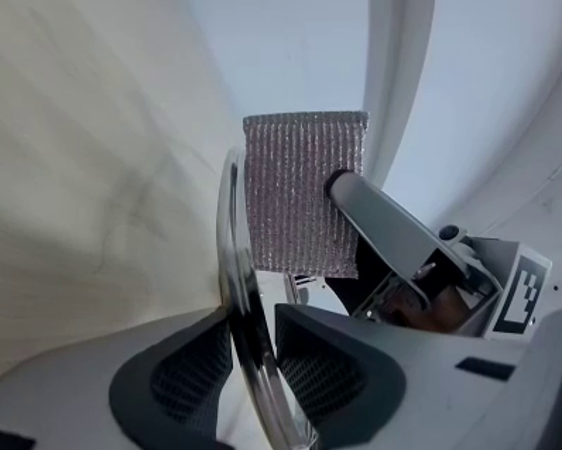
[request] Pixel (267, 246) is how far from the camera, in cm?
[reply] Roughly 15.4 centimeters
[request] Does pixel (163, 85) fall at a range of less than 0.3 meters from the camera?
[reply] Yes
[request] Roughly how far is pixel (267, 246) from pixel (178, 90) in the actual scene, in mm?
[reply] Roughly 254 millimeters
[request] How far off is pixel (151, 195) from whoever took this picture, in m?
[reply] Roughly 0.145 meters
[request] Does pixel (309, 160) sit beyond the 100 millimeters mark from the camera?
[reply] Yes
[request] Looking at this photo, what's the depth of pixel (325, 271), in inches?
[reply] Roughly 6.3 inches
